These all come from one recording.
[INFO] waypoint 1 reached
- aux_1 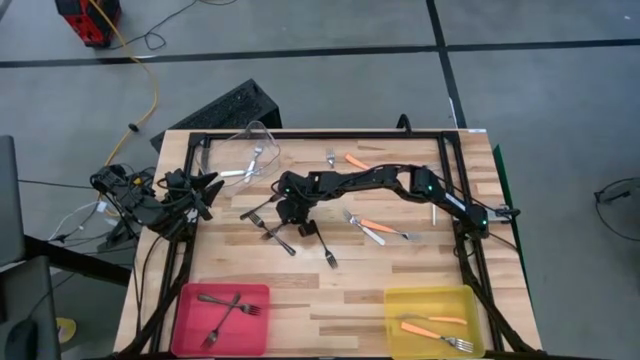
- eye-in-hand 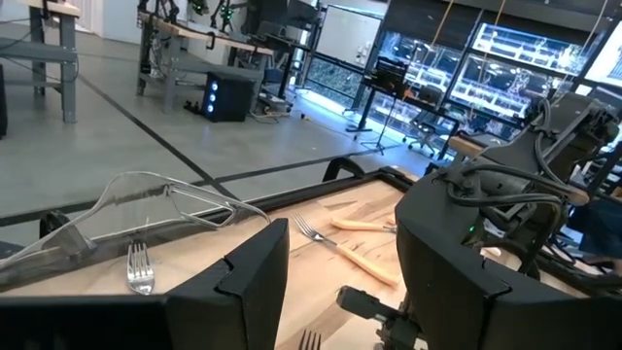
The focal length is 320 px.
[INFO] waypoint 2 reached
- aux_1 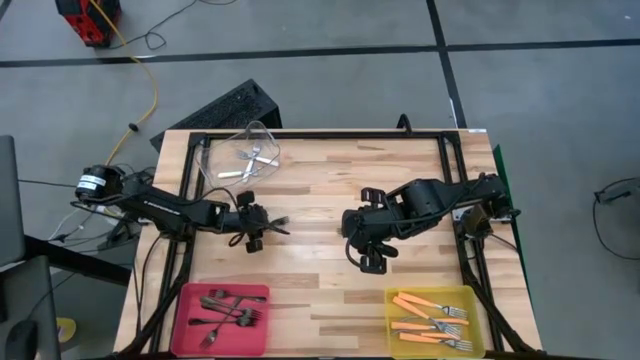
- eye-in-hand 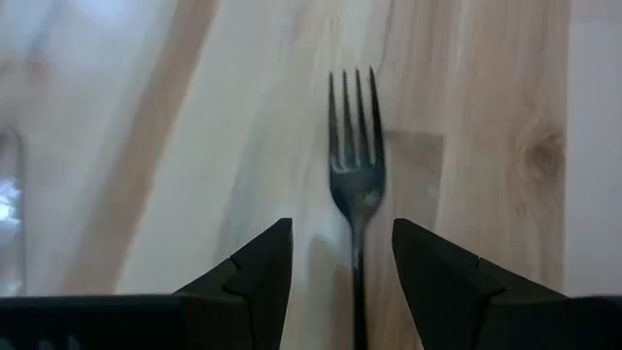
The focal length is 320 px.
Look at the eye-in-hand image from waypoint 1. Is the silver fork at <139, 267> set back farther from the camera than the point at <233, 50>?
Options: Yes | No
No
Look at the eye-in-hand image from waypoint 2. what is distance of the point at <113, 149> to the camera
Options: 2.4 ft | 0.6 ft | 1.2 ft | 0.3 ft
0.6 ft
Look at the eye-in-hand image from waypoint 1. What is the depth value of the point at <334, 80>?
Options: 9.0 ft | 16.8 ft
16.8 ft
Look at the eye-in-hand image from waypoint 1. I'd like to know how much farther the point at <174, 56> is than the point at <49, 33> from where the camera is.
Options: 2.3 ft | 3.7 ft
2.3 ft
